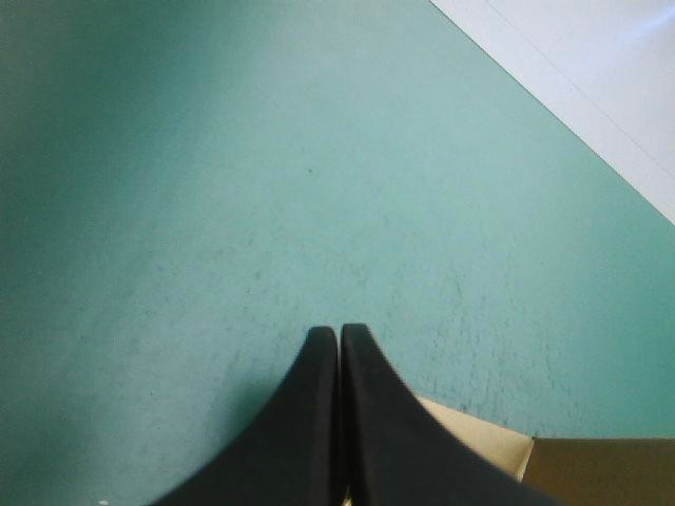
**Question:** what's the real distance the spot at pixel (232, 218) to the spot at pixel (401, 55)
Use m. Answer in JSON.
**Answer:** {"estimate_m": 0.244}

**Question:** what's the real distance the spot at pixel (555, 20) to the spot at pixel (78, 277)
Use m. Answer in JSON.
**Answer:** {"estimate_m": 0.510}

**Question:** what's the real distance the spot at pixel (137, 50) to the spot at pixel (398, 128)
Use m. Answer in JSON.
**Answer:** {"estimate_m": 0.205}

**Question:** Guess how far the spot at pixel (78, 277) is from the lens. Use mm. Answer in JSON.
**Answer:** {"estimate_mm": 251}

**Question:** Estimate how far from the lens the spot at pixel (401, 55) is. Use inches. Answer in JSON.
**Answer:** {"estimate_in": 18.2}

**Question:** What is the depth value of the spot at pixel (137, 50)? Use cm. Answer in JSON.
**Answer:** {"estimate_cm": 31.1}

